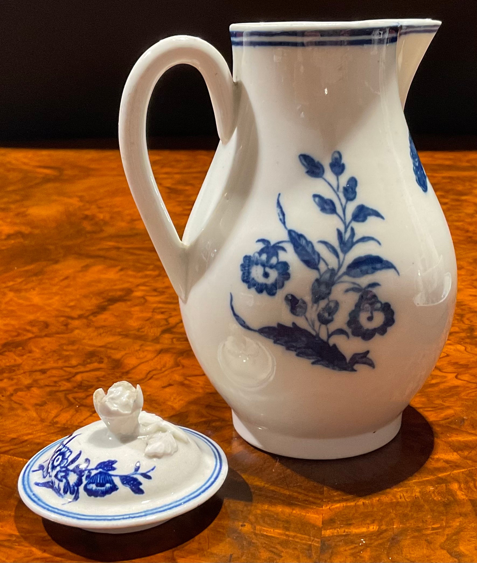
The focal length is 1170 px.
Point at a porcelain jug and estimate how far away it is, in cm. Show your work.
Position in the image: (305, 229)
Opposite edges: (278, 23), (335, 455)
Apparent span = √((335 - 278)² + (455 - 23)²) = 436 px
True span ≈ 10.5 cm
Distance = focal length · true span / apparent span = 1170 · 10.5 / 436 = 28.2 cm
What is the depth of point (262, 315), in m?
0.282
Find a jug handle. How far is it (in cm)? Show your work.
Position in the image: (139, 141)
Opposite edges: (179, 35), (179, 296)
Apparent span = 296 - 35 = 261 px
True span ≈ 6.4 cm
Distance = focal length · true span / apparent span = 1170 · 6.4 / 261 = 28.7 cm
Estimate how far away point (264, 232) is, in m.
0.281
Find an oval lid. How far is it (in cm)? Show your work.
Position in the image: (123, 469)
Opposite edges: (18, 484), (223, 454)
Apparent span = √((223 - 18)² + (484 - 454)²) = 207 px
True span ≈ 4.8 cm
Distance = focal length · true span / apparent span = 1170 · 4.8 / 207 = 27.1 cm
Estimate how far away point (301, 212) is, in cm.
28.0
